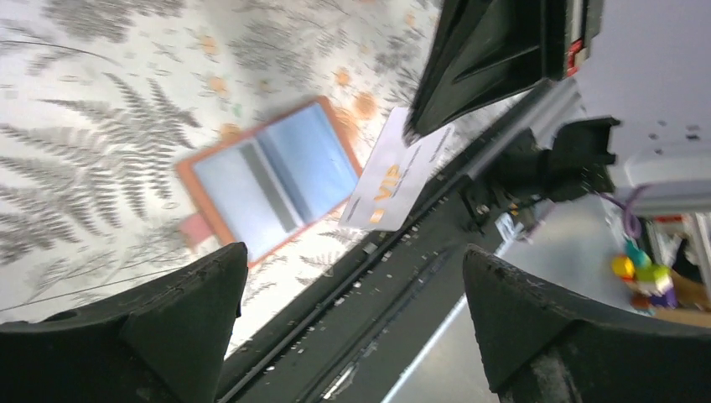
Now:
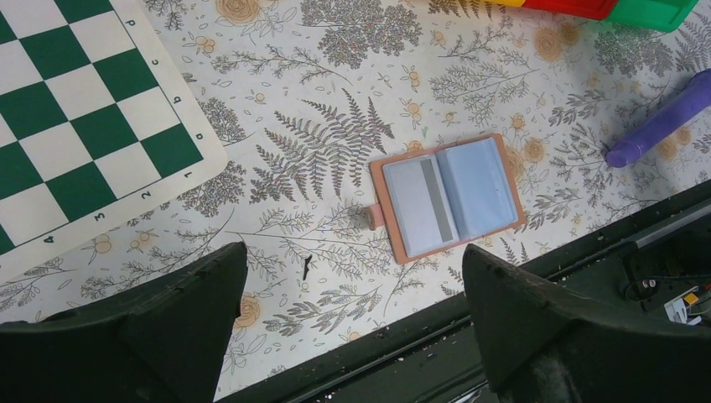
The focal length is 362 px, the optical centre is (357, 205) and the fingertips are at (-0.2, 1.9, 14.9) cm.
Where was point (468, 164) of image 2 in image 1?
[296, 140]
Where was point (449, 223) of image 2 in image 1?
[290, 211]
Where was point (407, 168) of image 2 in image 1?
[225, 161]
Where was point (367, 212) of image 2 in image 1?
[185, 227]
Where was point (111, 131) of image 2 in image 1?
out of view
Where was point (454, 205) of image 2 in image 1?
[290, 189]
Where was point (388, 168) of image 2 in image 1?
[200, 166]
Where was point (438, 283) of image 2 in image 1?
[292, 276]
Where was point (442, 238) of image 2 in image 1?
[284, 229]
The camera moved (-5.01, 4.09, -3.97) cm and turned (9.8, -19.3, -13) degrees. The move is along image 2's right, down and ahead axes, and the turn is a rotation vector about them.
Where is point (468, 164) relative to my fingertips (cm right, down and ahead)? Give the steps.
Same point in image 1: (296, 140)
Lens distortion: small
Without the rotation = (296, 140) rotated by (-9.8, 19.3, 13) degrees = (427, 204)
Parallax in x = 427 - 468 = -41 px
Pixels from centre = 427 - 357 = 70 px
Depth = (focal length * move right - pixels from centre * move ahead) / parallax = (362 * (-5.01) - 70 * (-3.97)) / (-41) = (-1813.62 - (-277.9)) / (-41) = -1535.72 / (-41) = 37.5 cm
Right of the camera = (x - centre x) * depth / focal length = (468 - 357) * 37.5 / 362 = 11.5 cm
Down from the camera = (y - centre y) * depth / focal length = (164 - 205) * 37.5 / 362 = -4.2 cm
Offset = (right, down, depth) - fingertips = (11.5, -4.2, 37.5) - (-0.2, 1.9, 14.9) = (11.7, -6.1, 22.6) cm
Between the fingers? no
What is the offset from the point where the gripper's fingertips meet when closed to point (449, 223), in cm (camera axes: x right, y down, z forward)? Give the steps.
Same point in image 1: (290, 211)
Lens distortion: small
Without the rotation = (290, 211) rotated by (-9.8, 19.3, 13) degrees = (405, 272)
Parallax in y = 272 - 223 = 49 px
Pixels from centre = 272 - 205 = 67 px
Depth = (focal length * move down - pixels from centre * move ahead) / parallax = (362 * 4.09 - 67 * (-3.97)) / 49 = (1480.58 - (-265.99)) / 49 = 1746.57 / 49 = 35.6 cm
Right of the camera = (x - centre x) * depth / focal length = (449 - 357) * 35.6 / 362 = 9.0 cm
Down from the camera = (y - centre y) * depth / focal length = (223 - 205) * 35.6 / 362 = 1.8 cm
Offset = (right, down, depth) - fingertips = (9.0, 1.8, 35.6) - (-0.2, 1.9, 14.9) = (9.2, -0.1, 20.7) cm
Between the fingers? no
